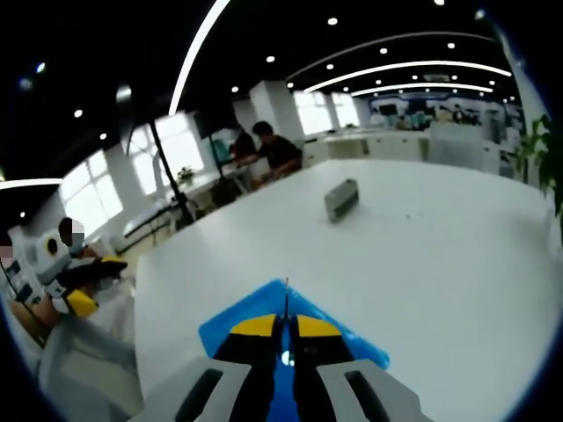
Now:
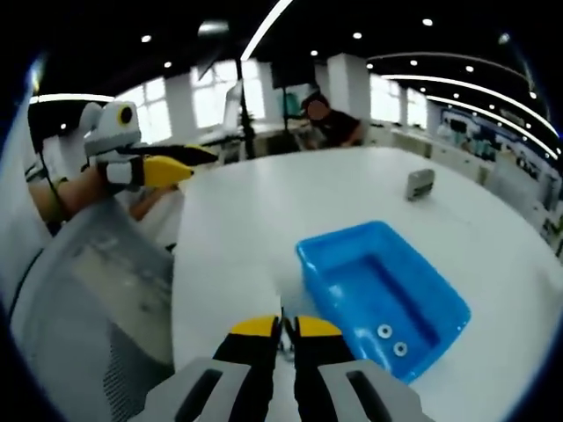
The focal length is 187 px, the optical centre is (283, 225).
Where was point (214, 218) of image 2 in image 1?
[158, 302]
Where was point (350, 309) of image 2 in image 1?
hidden
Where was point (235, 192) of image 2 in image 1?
[172, 269]
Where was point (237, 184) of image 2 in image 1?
[174, 259]
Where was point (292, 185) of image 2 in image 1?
[219, 247]
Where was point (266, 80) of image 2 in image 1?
[195, 131]
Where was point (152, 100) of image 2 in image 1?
[97, 176]
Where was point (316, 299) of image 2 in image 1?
hidden
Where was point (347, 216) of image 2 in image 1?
[267, 269]
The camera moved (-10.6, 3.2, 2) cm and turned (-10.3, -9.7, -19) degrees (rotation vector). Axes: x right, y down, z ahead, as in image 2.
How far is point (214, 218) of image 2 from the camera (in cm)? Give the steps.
Same point in image 1: (158, 302)
Lens distortion: too large to triangulate
Depth ≈ 35.6 cm
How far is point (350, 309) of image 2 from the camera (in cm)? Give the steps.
Same point in image 1: hidden, so can't triangulate
Depth ≈ 17.7 cm
